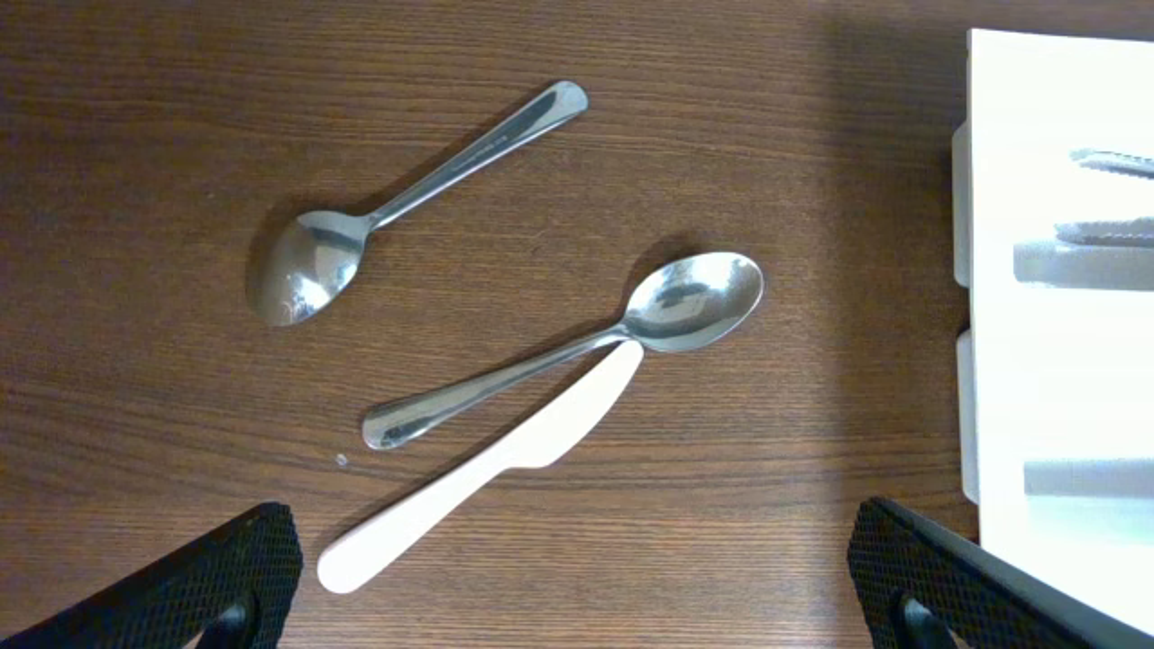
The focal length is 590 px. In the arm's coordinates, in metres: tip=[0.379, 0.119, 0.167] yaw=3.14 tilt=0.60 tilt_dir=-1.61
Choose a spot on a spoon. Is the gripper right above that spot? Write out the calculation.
Spoon: at (698, 296)
Spot straight below the gripper: (565, 452)
Gap right in the image ≈ 0.062 m
Gap up in the image ≈ 0.074 m
Image right, in the arm's axes = (cos(yaw), sin(yaw)) = (cos(3.14), sin(3.14)) = (-1.000, 0.002)
Image up, in the arm's axes = (-sin(yaw), cos(yaw)) = (-0.002, -1.000)
Move = gap right × image right + gap up × image up = 0.062 × (-1.000, 0.002) + 0.074 × (-0.002, -1.000) = (-0.062, -0.074) m
Target = tip + move = (0.379, 0.119) + (-0.062, -0.074) = (0.317, 0.045) m
Distance to move = √((-0.062)² + (-0.074)²) = 0.097 m
Lined up (within 0.02 m)? 0.097 ≥ 0.02, so no
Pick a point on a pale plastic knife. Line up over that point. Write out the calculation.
Pale plastic knife: at (534, 444)
Spot straight below the gripper: (565, 452)
Gap right in the image ≈ -0.014 m
Gap up in the image ≈ 0.004 m
Image right, in the arm's axes = (cos(yaw), sin(yaw)) = (cos(3.14), sin(3.14)) = (-1.000, 0.002)
Image up, in the arm's axes = (-sin(yaw), cos(yaw)) = (-0.002, -1.000)
Move = gap right × image right + gap up × image up = -0.014 × (-1.000, 0.002) + 0.004 × (-0.002, -1.000) = (0.014, -0.004) m
Target = tip + move = (0.379, 0.119) + (0.014, -0.004) = (0.393, 0.115) m
Distance to move = √(0.014² + (-0.004)²) = 0.015 m
Lined up already (within 0.02 m)? 0.015 < 0.02, so yes
